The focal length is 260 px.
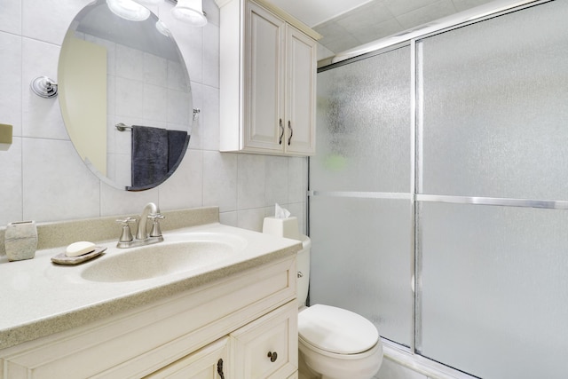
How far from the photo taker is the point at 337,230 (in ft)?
5.90

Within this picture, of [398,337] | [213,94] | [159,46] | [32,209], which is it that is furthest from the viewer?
[398,337]

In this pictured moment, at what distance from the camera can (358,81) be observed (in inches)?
66.1

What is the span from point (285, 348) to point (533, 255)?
1.18m

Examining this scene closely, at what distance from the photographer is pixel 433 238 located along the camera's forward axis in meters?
1.41

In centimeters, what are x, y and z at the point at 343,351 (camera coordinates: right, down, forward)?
(24, 66, 106)

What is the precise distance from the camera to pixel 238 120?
47.8 inches

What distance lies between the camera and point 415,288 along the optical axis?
1.46 m

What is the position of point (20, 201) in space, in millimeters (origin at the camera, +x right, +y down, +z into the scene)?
(-815, 38, 796)

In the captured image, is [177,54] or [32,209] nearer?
[32,209]

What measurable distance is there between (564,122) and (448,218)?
0.61 meters

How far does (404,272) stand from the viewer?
4.92 feet

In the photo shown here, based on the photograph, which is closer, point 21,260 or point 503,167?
point 21,260

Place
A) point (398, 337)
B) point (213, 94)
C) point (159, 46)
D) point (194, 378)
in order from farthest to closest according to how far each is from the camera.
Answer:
1. point (398, 337)
2. point (213, 94)
3. point (159, 46)
4. point (194, 378)

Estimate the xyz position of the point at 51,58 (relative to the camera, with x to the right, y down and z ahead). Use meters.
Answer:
(-0.76, -0.43, 0.85)

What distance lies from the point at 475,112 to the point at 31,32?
1809 millimetres

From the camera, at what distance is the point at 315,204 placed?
1925 mm

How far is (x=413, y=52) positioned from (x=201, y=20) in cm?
112

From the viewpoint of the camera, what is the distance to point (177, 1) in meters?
1.14

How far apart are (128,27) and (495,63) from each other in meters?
1.63

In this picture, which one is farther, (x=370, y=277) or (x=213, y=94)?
(x=370, y=277)

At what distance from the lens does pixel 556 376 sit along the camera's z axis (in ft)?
3.73

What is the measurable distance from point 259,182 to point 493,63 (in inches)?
51.7
